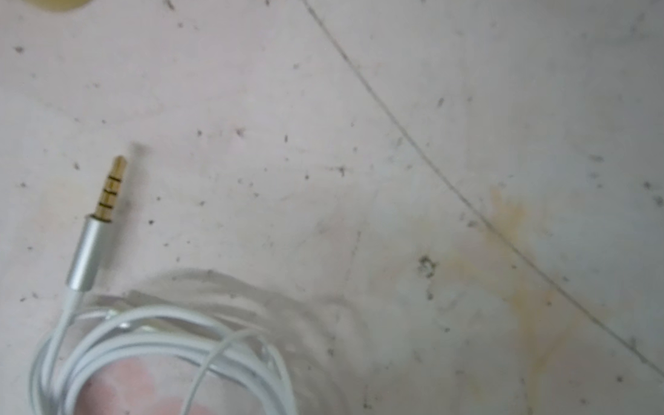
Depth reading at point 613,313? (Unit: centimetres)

Around 10.0 cm

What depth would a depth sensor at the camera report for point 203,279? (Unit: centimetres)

Around 9.7 cm

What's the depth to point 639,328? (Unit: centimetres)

Around 10.0 cm

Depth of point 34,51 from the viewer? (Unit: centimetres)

Around 9.2 cm

